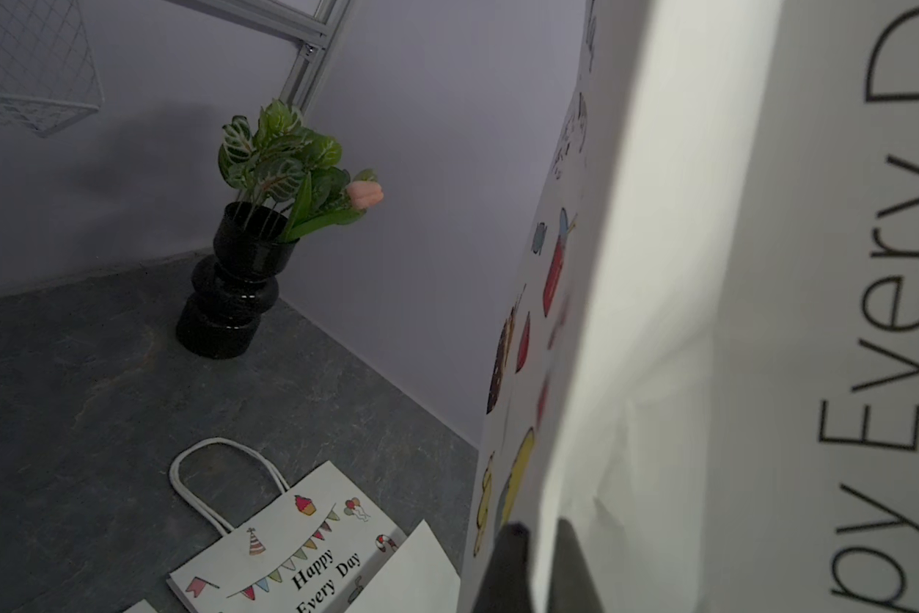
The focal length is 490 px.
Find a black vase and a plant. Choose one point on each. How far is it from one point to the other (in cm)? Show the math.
Black vase: at (232, 278), depth ≈ 62.4 cm
Plant: at (281, 161), depth ≈ 61.7 cm
Offset in the image plane ≈ 15.1 cm
Depth offset = 62.4 − 61.7 = 0.7 cm
Straight-line distance = √(offset in the image plane² + depth offset²) = √(15.1² + 0.7²) = 15.1 cm
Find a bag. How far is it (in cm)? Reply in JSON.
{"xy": [276, 581], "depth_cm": 47.6}
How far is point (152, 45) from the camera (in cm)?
57.0
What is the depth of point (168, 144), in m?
0.66
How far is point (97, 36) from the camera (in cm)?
51.3
